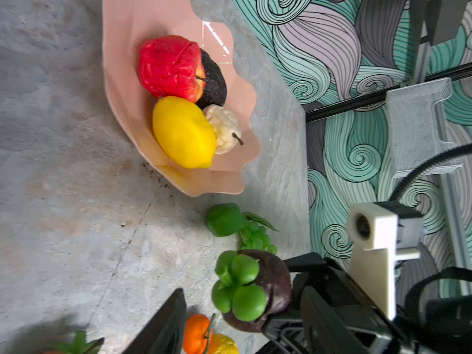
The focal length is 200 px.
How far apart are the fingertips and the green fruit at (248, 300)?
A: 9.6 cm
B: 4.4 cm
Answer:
B
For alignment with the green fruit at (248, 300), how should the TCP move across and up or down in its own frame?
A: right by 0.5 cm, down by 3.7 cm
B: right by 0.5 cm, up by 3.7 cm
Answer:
A
